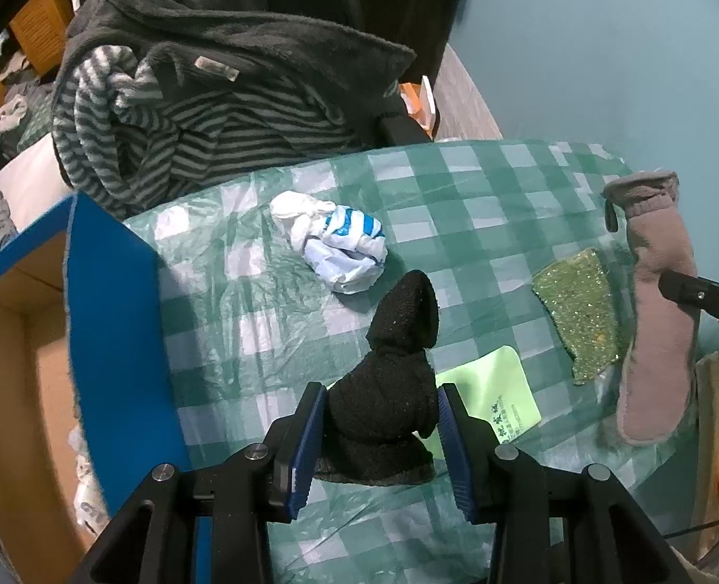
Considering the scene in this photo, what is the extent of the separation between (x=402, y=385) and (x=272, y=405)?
0.138 meters

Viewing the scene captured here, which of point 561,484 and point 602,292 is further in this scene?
point 602,292

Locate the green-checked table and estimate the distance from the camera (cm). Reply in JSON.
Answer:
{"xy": [275, 268], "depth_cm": 24.3}

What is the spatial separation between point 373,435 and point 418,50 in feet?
3.545

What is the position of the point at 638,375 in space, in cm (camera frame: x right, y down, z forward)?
(19.2, 5.6, 15.4)

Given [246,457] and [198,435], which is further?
[198,435]

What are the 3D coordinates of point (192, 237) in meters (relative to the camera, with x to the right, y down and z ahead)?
(-0.144, -0.048, 0.249)

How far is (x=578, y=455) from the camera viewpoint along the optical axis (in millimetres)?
202

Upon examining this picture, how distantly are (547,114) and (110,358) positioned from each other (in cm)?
72.0

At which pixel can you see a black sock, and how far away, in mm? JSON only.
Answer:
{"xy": [386, 389], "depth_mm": 110}

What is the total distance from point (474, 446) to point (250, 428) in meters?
0.181

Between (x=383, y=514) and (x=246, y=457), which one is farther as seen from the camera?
(x=383, y=514)

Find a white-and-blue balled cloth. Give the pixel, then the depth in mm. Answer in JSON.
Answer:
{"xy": [337, 247], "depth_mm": 210}

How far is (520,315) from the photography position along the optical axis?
237 mm

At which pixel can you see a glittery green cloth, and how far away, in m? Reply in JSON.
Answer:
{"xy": [581, 315], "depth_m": 0.228}

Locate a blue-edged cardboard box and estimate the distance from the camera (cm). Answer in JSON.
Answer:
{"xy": [108, 321], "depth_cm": 15.5}

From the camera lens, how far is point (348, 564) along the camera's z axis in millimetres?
179

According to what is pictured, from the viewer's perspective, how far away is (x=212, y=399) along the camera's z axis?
8.41 inches

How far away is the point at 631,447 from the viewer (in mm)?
199

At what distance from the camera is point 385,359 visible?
0.387ft

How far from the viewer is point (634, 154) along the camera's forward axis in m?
0.304

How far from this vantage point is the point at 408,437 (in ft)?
0.355

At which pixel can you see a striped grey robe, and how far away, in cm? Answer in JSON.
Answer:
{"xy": [199, 100], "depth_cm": 35.2}
